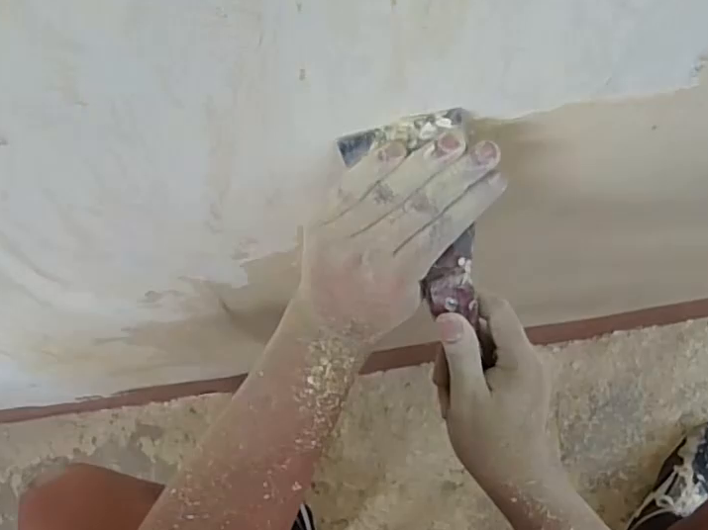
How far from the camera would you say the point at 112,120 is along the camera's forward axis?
25.7cm

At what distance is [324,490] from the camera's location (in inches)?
31.86

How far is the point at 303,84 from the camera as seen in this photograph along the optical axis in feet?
0.843

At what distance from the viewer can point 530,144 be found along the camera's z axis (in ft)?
1.083

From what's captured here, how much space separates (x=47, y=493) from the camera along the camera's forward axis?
1.257ft

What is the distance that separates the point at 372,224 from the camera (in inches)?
11.80

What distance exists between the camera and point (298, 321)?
1.141 ft

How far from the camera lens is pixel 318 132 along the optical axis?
29.4 cm
